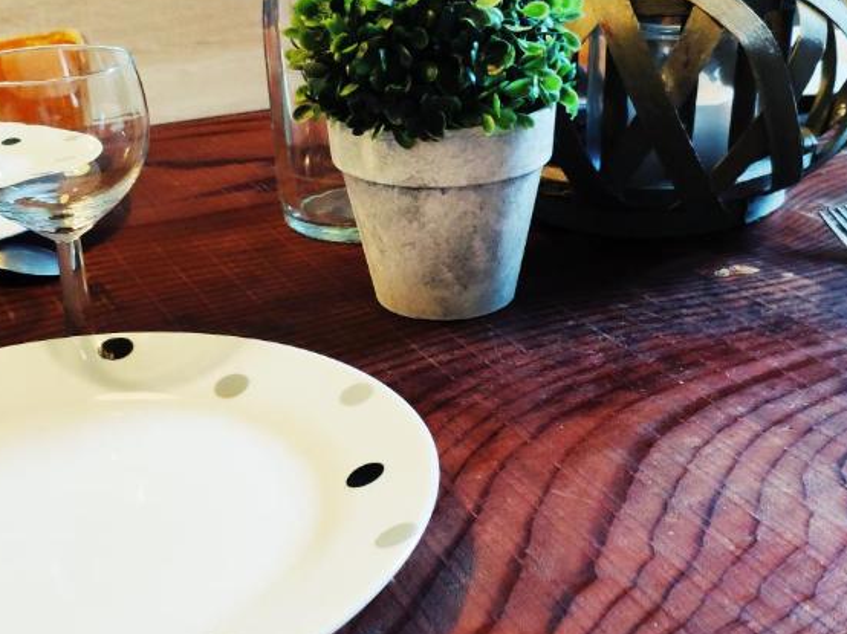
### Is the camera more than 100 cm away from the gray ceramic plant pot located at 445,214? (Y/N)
N.

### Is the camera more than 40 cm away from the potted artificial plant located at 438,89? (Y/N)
Y.

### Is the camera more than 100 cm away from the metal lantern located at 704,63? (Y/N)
N.

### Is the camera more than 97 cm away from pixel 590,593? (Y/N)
N.

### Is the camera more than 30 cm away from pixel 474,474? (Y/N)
Y.

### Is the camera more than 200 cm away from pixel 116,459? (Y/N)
N.

